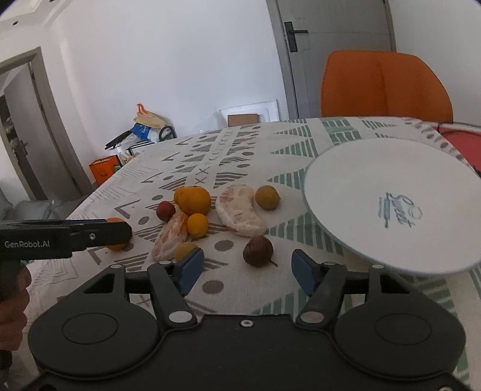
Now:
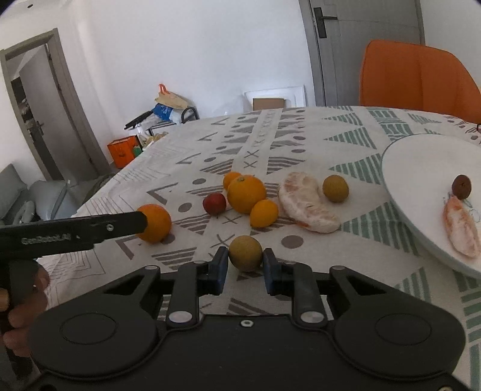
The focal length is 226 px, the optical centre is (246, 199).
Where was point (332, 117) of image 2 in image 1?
[284, 131]
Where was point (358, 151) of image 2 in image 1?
[299, 162]
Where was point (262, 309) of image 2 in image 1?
[192, 300]
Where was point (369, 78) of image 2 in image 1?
[330, 89]
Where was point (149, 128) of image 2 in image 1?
[128, 148]
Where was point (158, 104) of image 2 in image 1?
[137, 123]
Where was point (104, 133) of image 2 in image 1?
[86, 153]
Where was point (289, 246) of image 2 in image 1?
[220, 249]
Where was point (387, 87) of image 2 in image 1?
[349, 96]
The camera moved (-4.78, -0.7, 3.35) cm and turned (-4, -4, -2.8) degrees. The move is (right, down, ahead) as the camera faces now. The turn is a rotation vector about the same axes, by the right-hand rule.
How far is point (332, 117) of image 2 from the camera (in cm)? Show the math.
Same point in image 1: (284, 131)
Lens distortion: too large to triangulate
Depth ~ 37.5 cm
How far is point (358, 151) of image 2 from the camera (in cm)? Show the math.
Same point in image 1: (299, 162)
Lens distortion: too large to triangulate
Depth ~ 26.6 cm
